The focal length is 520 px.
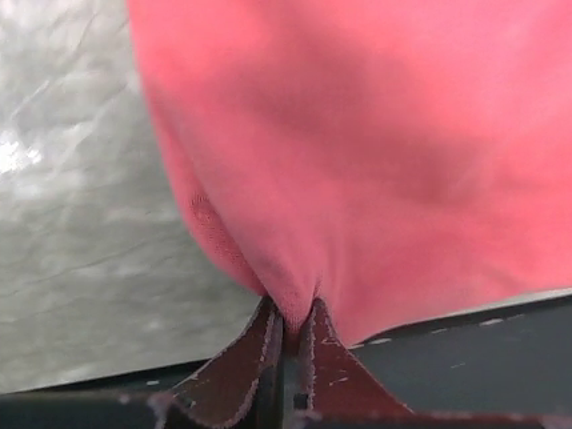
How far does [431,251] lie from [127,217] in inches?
4.05

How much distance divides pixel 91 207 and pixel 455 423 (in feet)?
0.46

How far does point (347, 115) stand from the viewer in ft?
0.53

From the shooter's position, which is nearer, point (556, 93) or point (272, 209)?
point (272, 209)

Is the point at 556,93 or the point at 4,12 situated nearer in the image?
the point at 4,12

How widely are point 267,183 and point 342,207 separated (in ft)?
0.09

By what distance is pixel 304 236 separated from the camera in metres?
0.16

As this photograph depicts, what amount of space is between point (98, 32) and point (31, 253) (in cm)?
6.4

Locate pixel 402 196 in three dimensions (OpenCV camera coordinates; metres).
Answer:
(0.040, -0.006, 0.177)

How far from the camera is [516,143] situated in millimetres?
181

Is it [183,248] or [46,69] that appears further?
[183,248]

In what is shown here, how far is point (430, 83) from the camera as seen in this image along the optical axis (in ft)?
0.54

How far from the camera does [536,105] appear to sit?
0.586ft

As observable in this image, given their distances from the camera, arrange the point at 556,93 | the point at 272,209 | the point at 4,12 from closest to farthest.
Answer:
the point at 4,12, the point at 272,209, the point at 556,93

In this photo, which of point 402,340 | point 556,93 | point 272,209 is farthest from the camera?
point 402,340

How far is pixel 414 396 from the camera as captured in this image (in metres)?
0.21

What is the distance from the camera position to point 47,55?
13.9 cm

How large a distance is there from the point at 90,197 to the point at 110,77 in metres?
0.03

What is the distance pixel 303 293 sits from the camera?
0.14 meters

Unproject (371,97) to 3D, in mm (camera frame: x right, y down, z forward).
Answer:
(26, -36, 162)

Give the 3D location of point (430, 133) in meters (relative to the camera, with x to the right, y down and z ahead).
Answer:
(0.047, -0.026, 0.169)

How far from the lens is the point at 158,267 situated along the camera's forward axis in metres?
0.17
